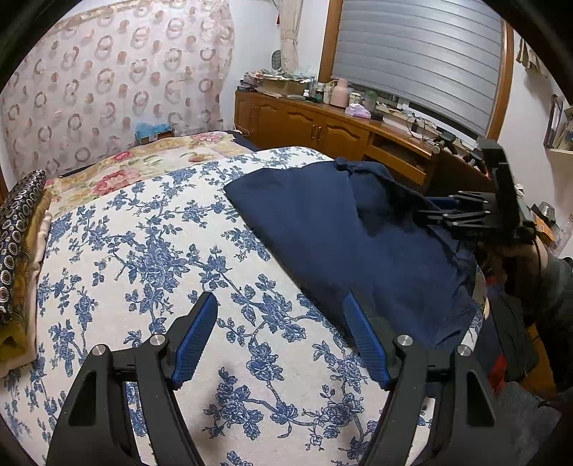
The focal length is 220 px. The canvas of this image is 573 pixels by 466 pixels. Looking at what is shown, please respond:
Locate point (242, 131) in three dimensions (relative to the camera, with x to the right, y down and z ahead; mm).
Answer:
(-387, -1099, 1991)

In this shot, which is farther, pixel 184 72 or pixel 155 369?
pixel 184 72

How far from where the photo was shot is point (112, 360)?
57 mm

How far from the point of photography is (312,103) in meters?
1.416

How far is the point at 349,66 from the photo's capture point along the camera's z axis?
1.337 meters

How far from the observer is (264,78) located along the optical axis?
1.447 meters

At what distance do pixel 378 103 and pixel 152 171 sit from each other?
5.127ft

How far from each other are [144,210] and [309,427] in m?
0.288

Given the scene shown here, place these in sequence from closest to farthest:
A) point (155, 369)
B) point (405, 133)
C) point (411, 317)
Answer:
point (155, 369) < point (411, 317) < point (405, 133)

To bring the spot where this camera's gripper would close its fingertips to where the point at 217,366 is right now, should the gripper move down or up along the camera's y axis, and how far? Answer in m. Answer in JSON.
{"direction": "down", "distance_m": 0.053}

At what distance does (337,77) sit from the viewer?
4.844 ft

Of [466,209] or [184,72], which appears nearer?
[466,209]

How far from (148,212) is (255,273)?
0.164 meters

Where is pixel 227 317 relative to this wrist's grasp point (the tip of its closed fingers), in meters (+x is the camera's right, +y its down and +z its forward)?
(-0.042, 0.024, 0.034)

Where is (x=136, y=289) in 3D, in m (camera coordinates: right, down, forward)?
(-0.130, 0.043, 0.165)

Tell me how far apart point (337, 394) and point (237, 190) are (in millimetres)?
249

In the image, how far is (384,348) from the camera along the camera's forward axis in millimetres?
67

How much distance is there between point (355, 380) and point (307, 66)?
222.4 centimetres

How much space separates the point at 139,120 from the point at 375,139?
1820mm

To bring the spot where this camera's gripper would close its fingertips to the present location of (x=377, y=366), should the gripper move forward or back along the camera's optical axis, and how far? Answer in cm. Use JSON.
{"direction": "back", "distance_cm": 6.4}

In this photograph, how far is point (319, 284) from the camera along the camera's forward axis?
0.605ft

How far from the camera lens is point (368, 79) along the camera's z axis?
1.288 m

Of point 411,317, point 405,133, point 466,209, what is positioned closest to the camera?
point 411,317

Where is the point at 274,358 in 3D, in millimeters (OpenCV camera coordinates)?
(-5, 85, 145)

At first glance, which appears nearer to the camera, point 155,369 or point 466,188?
point 155,369

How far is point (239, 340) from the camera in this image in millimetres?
152

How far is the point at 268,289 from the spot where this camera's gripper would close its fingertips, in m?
0.059
